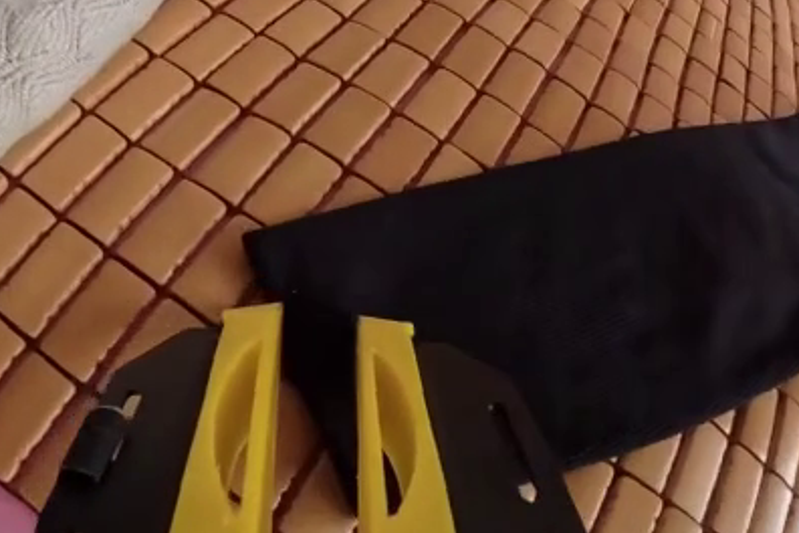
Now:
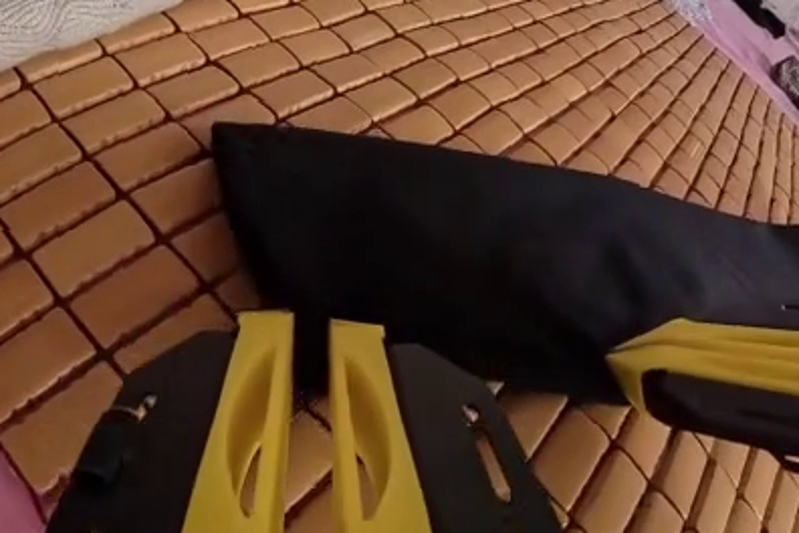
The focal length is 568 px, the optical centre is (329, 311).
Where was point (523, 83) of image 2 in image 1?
[529, 3]
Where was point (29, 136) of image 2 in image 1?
[39, 246]
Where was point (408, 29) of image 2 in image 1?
out of view
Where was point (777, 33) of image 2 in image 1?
out of view
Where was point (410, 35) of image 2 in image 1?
out of view
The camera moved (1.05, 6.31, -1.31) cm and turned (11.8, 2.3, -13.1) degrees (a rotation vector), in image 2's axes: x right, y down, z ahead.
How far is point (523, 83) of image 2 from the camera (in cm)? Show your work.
Same point in image 1: (529, 3)
Lens distortion: too large to triangulate
Estimated depth ≈ 34.9 cm
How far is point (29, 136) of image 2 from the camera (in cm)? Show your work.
Same point in image 1: (39, 246)
Lens distortion: too large to triangulate
Estimated depth ≈ 21.0 cm
